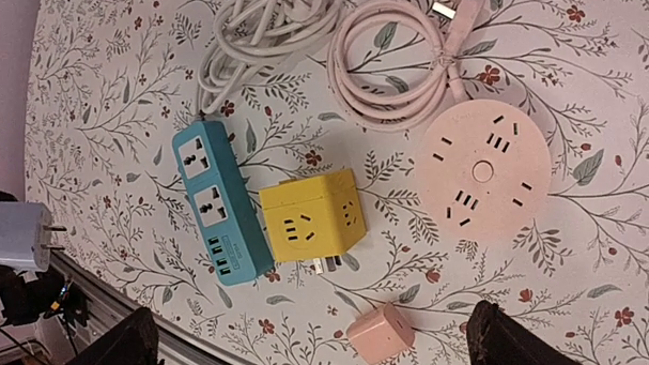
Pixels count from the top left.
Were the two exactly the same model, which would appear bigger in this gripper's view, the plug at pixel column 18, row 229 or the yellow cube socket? The plug
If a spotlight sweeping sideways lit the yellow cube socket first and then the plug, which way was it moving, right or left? Left
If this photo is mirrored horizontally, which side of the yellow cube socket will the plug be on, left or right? Right
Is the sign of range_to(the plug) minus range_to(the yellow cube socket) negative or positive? Negative
